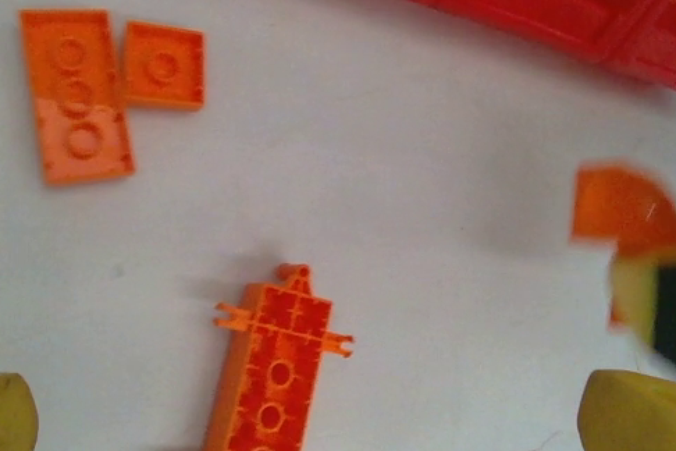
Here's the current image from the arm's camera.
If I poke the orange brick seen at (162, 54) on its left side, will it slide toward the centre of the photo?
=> yes
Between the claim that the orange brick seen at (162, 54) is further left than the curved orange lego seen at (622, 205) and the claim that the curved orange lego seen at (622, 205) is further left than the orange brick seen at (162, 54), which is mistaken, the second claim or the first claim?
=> the second claim
